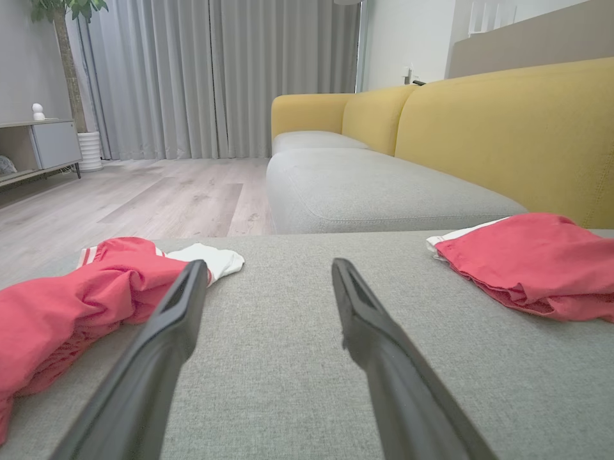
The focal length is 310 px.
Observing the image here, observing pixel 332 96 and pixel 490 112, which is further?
pixel 332 96

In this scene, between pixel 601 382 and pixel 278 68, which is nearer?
pixel 601 382

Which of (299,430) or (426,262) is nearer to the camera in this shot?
(299,430)

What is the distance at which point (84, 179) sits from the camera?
2.485m

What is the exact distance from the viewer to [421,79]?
6.961 ft

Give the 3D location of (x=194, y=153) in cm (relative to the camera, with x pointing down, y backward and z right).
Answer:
(-89.7, -357.1, -131.3)

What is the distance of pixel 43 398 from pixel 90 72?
4.083 m

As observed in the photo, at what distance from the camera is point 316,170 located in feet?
3.483

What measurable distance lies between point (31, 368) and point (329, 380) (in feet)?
0.637

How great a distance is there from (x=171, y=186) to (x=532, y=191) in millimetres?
2168

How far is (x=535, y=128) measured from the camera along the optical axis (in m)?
0.861

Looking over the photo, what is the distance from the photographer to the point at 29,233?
1.369 m

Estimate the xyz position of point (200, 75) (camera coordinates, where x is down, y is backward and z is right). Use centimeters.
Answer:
(-168.0, -333.2, -115.4)

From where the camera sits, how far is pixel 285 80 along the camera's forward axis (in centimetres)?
347.5

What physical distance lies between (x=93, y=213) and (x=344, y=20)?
3132mm

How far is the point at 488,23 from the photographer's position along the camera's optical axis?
1708 mm

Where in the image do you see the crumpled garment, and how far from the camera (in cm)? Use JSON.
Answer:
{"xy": [18, 326], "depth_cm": 17.4}

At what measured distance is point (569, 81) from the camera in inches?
31.17
